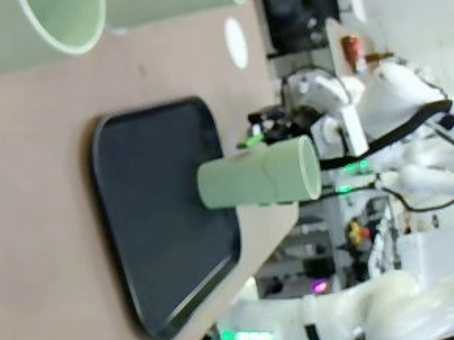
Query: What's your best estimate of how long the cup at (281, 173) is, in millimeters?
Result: 172 mm
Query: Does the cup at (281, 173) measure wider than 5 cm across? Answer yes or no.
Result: Yes
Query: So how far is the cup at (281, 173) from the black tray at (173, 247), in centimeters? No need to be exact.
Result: 17 cm
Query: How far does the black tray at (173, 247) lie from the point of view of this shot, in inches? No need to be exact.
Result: 28 in
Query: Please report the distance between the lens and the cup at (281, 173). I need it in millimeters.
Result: 751 mm
